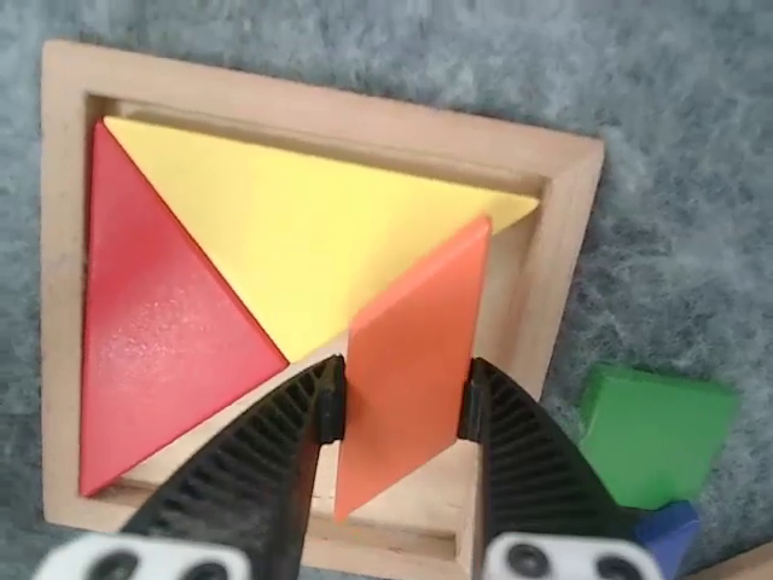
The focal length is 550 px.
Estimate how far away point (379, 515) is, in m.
0.16
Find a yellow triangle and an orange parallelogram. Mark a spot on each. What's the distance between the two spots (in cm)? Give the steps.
Yellow triangle: at (301, 216), depth ≈ 12.9 cm
Orange parallelogram: at (411, 363), depth ≈ 11.7 cm
Difference across the image ≈ 4.1 cm
Depth difference = 12.9 − 11.7 = 1.2 cm
Distance = √(difference across the image² + depth difference²) = √(4.1² + 1.2²) = 4.3 cm
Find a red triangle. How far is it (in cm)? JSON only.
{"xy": [151, 314], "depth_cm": 13.8}
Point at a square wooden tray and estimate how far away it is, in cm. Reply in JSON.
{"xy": [315, 105], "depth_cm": 12.1}
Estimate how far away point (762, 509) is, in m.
0.15
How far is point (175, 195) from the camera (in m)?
0.13
